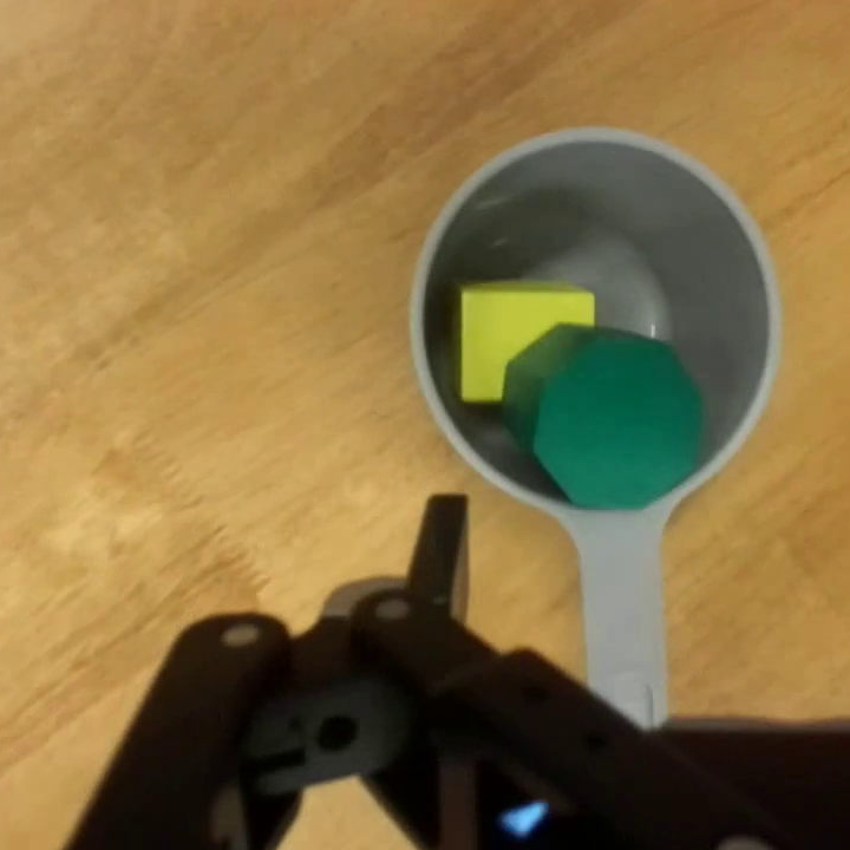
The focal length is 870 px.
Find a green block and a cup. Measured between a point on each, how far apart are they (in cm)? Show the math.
Green block: pixel (601, 409), depth ≈ 18.0 cm
Cup: pixel (592, 210), depth ≈ 23.4 cm
Gap across the image ≈ 5.5 cm
Depth gap = 23.4 - 18.0 = 5.4 cm
Distance = √(gap across the image² + depth gap²) = √(5.5² + 5.4²) = 7.7 cm
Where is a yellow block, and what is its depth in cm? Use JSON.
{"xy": [512, 311], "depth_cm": 21.4}
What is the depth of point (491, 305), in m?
0.213
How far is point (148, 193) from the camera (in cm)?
22.8
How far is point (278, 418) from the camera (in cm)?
23.8
